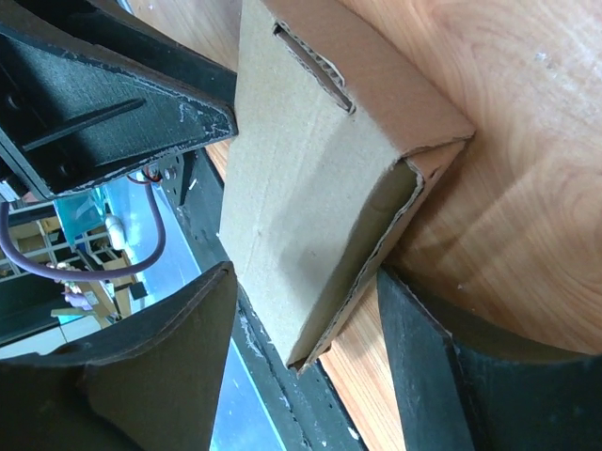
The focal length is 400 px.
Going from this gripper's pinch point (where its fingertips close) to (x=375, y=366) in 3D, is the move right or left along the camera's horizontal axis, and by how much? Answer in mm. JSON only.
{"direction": "right", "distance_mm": 35}

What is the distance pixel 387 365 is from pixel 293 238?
0.07 metres

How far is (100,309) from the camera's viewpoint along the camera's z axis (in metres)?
3.64

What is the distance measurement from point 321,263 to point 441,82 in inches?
2.53

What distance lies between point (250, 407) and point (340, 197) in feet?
0.97

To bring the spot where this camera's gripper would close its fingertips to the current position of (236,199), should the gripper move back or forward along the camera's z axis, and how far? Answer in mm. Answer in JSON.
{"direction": "forward", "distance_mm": 31}

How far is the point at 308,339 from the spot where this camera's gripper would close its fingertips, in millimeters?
32

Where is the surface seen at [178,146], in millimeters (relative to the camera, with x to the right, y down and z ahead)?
(-50, -32, 165)

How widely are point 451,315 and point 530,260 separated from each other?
0.094ft

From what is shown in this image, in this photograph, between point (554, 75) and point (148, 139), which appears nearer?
point (554, 75)

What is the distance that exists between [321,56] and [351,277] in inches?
2.64

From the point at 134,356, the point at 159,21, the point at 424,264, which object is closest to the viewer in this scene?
the point at 134,356

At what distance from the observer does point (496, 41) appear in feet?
0.30

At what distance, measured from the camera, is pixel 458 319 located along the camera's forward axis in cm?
8.8

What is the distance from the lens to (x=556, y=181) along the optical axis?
0.295 feet

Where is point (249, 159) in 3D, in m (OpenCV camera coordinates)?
(-0.020, -0.026, 0.158)

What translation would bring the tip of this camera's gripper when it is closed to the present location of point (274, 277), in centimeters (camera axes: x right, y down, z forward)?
(-0.9, 0.4, 1.5)

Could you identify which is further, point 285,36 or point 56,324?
point 56,324

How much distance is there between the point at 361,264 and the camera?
0.12 metres

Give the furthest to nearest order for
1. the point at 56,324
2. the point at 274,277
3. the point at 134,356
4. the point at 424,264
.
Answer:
the point at 56,324, the point at 274,277, the point at 424,264, the point at 134,356

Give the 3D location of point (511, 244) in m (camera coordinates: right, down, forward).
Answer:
(0.055, 0.005, 0.104)

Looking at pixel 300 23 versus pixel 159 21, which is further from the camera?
pixel 159 21

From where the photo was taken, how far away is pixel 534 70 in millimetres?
87

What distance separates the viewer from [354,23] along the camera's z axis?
4.76 inches

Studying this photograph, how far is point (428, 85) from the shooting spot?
0.355ft

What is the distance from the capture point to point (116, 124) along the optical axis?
0.530ft

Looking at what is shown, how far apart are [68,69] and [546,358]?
0.17m
